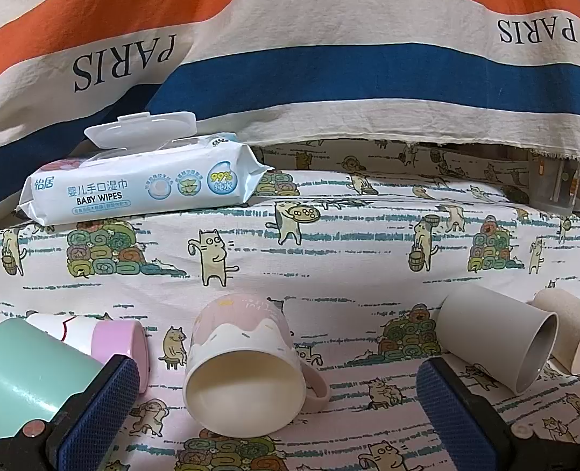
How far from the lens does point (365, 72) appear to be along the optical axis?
313 mm

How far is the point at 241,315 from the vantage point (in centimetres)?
22.7

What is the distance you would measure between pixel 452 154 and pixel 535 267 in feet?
0.704

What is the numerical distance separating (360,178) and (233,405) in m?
0.285

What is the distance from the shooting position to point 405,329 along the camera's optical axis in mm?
323

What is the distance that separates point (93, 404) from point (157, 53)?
1.067ft

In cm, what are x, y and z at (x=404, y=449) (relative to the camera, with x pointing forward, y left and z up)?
(18.9, -8.4, -14.9)

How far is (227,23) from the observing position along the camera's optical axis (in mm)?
275

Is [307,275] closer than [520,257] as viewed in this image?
Yes

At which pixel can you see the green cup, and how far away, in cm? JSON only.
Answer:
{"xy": [25, 382], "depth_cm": 12.5}

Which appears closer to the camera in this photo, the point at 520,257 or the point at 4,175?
the point at 4,175

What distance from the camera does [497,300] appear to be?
265 millimetres

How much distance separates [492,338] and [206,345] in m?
0.239

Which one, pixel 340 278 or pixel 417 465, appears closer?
pixel 417 465

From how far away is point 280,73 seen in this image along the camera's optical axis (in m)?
0.311

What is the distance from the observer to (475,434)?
0.063 meters

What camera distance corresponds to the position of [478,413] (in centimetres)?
6.8

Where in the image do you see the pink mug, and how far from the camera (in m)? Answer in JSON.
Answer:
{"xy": [242, 369], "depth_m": 0.197}

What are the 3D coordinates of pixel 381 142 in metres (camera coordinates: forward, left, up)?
(0.433, -0.126, 0.129)

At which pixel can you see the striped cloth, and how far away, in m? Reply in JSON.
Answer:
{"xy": [250, 27], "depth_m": 0.277}
